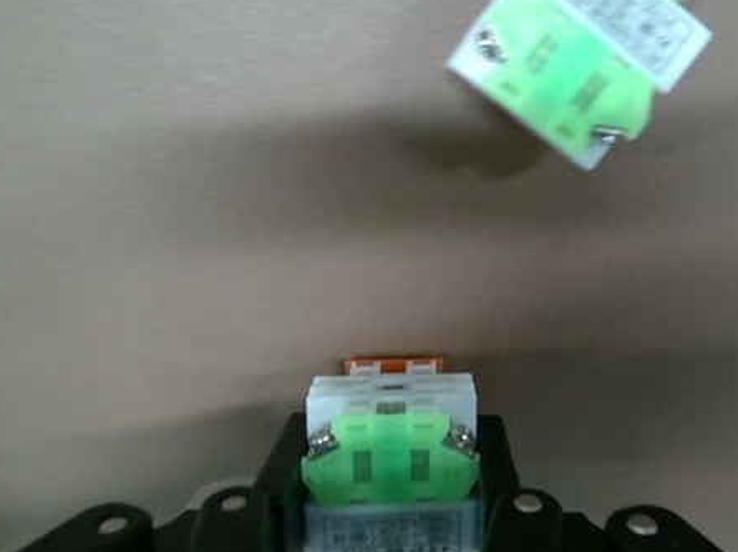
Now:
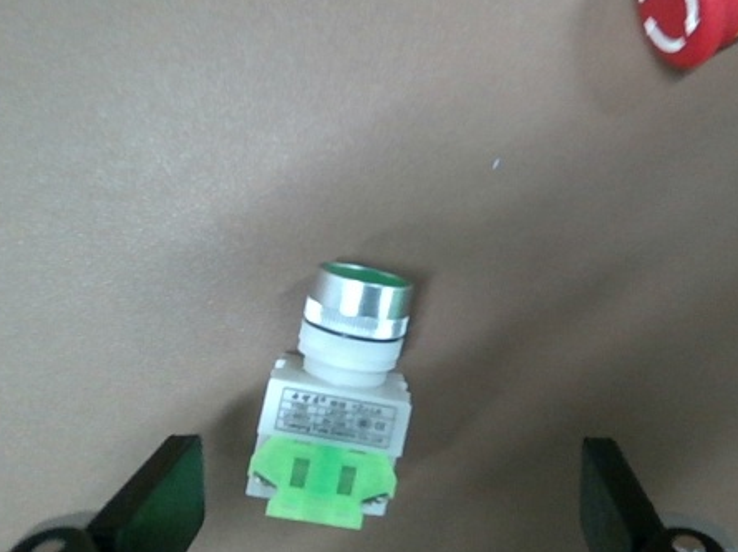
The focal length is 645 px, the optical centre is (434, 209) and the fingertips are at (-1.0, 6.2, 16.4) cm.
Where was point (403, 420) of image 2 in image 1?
[693, 48]
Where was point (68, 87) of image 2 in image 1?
out of view
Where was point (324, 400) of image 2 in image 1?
out of view
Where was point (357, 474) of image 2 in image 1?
[606, 90]
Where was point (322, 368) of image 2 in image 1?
out of view
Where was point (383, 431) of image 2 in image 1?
[664, 51]
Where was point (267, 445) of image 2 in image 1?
out of view
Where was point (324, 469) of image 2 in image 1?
[571, 65]
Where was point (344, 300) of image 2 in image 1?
out of view
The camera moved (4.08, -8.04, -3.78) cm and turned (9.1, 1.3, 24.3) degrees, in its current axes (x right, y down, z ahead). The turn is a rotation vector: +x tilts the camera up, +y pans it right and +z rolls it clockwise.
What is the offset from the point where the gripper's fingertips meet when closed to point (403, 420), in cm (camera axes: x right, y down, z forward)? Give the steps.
Same point in image 1: (693, 48)
Lens distortion: small
With the camera's turn undone = (693, 48) rotated by (-9.1, -1.3, -24.3) degrees = (603, 67)
Parallax in y = 67 - 420 = -353 px
Pixels from centre = 67 - 209 = -142 px
Depth = (focal length * move down - pixels from centre * move ahead) / parallax = (645 * (-8.04) - (-142) * (-3.78)) / (-353) = (-5185.8 - 536.76) / (-353) = -5722.56 / (-353) = 16.2 cm
Right of the camera = (x - centre x) * depth / focal length = (403 - 434) * 16.2 / 645 = -0.8 cm
Down from the camera = (y - centre y) * depth / focal length = (420 - 209) * 16.2 / 645 = 5.3 cm
From the fingertips = (right, down, depth) - fingertips = (-0.8, 5.3, 16.2) - (-1.0, 6.2, 16.4) = (0.2, -0.9, -0.2) cm
Is that point where the fingertips would close? yes
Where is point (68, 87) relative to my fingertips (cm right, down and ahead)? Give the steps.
Same point in image 1: out of view, so can't triangulate
Depth ≈ 17.4 cm
Right of the camera = (x - centre x) * depth / focal length = (68 - 434) * 17.4 / 645 = -9.9 cm
Down from the camera = (y - centre y) * depth / focal length = (87 - 209) * 17.4 / 645 = -3.3 cm
From the fingertips = (right, down, depth) - fingertips = (-9.9, -3.3, 17.4) - (-1.0, 6.2, 16.4) = (-8.9, -9.5, 1.0) cm
Is that point where the fingertips would close? no
